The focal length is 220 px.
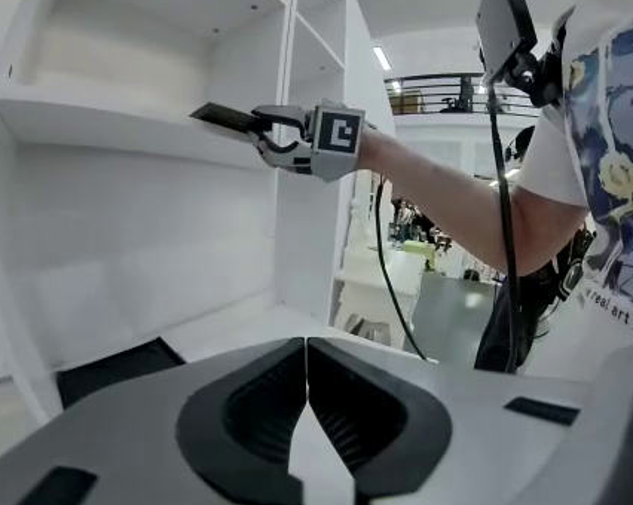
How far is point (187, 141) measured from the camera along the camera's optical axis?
30.4 cm

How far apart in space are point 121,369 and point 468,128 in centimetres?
468.5

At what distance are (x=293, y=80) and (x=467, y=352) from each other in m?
2.399

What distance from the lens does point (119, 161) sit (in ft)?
1.062

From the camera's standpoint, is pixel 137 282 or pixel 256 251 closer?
pixel 137 282

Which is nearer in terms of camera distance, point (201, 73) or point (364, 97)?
point (201, 73)

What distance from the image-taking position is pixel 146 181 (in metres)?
0.383

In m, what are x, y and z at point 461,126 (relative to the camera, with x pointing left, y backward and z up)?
(-2.526, -3.133, 2.101)

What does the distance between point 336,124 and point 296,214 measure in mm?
518

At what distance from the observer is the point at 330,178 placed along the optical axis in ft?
0.865

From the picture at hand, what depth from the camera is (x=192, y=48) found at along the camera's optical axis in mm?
355

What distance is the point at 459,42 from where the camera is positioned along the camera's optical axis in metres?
2.812

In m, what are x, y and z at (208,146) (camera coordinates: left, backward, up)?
(0.190, -0.343, 0.185)

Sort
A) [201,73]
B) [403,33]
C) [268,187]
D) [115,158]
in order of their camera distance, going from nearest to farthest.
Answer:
1. [115,158]
2. [201,73]
3. [268,187]
4. [403,33]

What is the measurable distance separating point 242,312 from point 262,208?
34.4 centimetres

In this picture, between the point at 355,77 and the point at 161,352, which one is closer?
the point at 161,352

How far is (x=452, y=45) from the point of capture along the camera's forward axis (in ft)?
9.508

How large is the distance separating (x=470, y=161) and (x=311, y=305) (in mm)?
4022

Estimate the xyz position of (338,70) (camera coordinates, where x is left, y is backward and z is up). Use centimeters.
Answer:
(-6.7, -52.7, 52.4)

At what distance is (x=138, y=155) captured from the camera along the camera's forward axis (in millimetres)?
354

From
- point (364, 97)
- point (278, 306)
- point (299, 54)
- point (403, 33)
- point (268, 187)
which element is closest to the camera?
point (299, 54)

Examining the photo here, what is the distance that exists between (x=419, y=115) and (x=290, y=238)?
4044mm

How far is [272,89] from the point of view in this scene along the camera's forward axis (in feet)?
1.157
